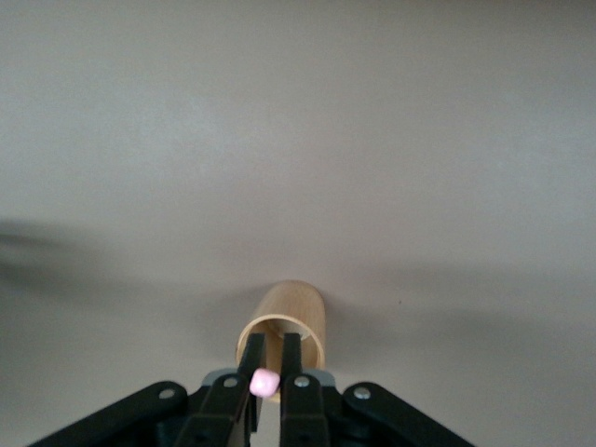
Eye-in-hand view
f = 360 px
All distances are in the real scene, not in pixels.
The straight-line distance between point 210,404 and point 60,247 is 450 millimeters.
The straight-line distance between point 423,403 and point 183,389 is 419 millimeters.
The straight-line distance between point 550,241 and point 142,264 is 492 millimeters.
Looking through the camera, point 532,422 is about 438 millimeters away.
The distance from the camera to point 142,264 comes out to 451 millimeters.
